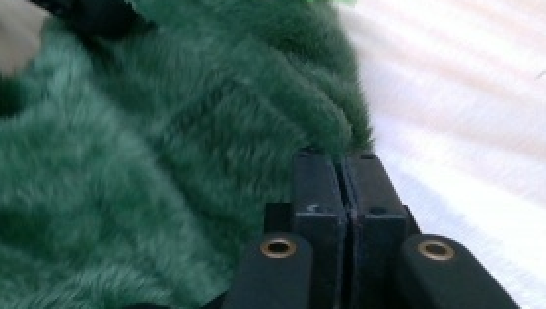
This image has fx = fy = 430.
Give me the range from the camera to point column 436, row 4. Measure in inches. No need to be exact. 6 in, roughly.
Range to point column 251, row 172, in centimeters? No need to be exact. Maybe 10 cm.
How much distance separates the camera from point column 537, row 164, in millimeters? Somewhere near 123 mm.
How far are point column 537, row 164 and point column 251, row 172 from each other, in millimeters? I'd say 85 mm.
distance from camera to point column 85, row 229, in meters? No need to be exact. 0.09 m, roughly.
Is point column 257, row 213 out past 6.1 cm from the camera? yep
